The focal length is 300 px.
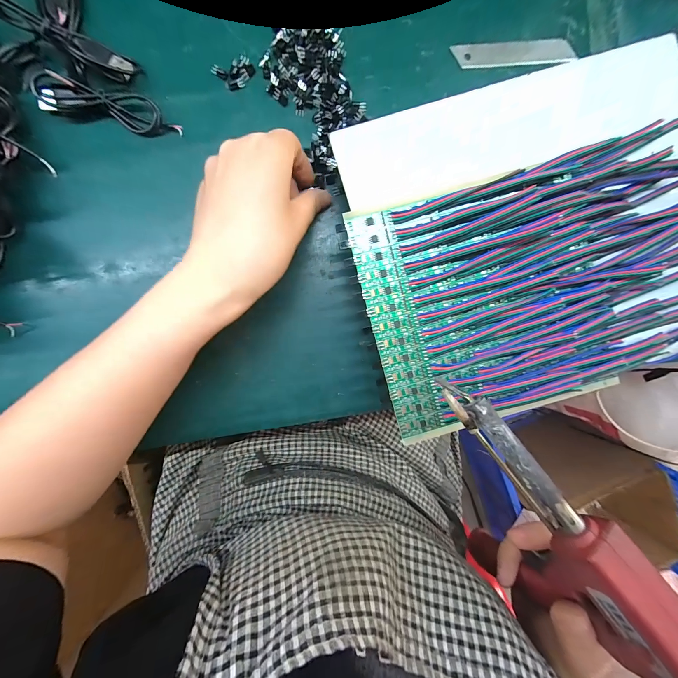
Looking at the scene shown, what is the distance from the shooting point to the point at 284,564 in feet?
0.559

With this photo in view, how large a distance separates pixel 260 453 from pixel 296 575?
157mm

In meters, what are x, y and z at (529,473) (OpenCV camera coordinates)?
(0.102, 0.072, 0.160)

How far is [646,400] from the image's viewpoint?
0.467 metres

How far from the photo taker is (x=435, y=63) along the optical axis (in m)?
0.236

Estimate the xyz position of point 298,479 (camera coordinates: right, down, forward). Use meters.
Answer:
(-0.037, 0.130, 0.275)

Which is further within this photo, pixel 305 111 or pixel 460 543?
pixel 460 543

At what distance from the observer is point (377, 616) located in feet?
0.478

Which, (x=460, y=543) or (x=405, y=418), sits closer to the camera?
(x=405, y=418)

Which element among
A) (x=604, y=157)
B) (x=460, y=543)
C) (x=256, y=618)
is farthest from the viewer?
(x=460, y=543)

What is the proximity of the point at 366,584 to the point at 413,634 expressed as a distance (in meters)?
0.043

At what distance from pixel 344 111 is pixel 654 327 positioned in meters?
0.273

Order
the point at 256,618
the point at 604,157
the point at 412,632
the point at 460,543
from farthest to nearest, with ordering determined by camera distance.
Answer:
the point at 460,543 → the point at 604,157 → the point at 412,632 → the point at 256,618

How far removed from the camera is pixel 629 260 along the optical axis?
0.202 meters

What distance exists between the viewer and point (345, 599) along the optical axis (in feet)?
0.479

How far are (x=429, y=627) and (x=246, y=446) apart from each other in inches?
8.37

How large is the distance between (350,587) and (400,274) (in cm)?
18.3

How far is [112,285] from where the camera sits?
0.229 metres

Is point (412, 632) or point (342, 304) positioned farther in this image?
point (342, 304)

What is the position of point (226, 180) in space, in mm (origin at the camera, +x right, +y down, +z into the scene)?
(-64, -90, 169)

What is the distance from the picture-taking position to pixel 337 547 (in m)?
0.175

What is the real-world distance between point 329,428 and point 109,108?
1.129ft

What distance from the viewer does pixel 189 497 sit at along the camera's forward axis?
315mm
